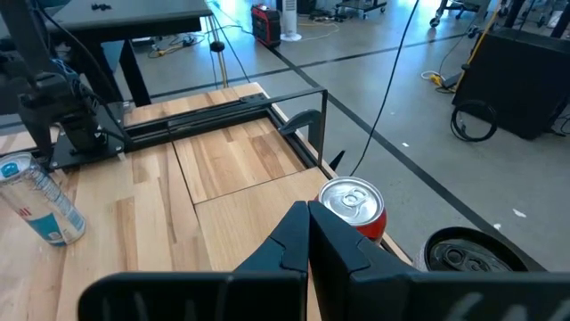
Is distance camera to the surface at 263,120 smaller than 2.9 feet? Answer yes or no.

Yes.

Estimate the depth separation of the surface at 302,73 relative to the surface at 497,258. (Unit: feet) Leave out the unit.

9.0

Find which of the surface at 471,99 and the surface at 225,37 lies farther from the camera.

surface at 225,37

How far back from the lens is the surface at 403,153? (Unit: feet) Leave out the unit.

6.2

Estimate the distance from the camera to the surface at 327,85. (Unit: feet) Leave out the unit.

8.8

